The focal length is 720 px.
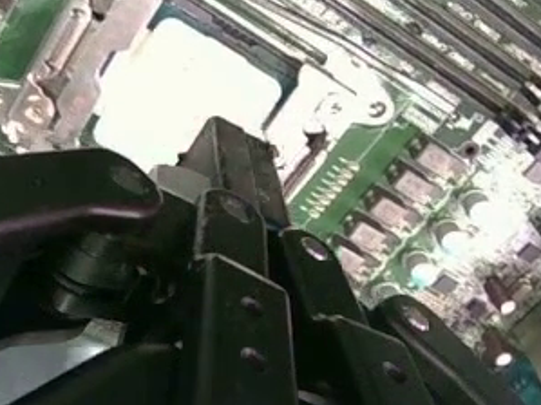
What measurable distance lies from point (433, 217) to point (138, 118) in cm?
9.9

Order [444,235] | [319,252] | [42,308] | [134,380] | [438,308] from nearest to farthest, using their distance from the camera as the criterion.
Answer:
[134,380], [42,308], [319,252], [444,235], [438,308]

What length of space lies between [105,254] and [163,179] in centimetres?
2.6

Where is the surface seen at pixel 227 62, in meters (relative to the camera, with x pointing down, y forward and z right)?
(-0.038, 0.193, -0.012)

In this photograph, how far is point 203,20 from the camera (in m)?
0.191

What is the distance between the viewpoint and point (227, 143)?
15.0 cm

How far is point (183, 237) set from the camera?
115mm

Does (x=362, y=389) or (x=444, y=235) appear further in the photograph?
(x=444, y=235)

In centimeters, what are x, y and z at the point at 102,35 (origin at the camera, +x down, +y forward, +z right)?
(-4.5, 18.8, -4.5)

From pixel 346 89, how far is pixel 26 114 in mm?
91

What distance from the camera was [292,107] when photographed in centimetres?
20.1

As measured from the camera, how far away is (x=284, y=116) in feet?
0.663

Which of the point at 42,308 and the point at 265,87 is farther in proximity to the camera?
the point at 265,87

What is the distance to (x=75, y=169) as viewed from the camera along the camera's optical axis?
0.104 m

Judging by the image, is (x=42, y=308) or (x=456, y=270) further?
(x=456, y=270)

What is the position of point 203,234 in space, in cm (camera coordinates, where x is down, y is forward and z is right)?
(0.5, 11.0, -1.0)

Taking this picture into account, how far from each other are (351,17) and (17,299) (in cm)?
13.0

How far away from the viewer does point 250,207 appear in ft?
0.419

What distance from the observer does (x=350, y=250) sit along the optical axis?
22.8cm

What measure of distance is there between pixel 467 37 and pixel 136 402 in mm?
158

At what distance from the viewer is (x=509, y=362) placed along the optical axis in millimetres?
251

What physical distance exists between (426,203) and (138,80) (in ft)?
0.321

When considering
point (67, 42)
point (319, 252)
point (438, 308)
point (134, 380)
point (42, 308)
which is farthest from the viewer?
point (438, 308)
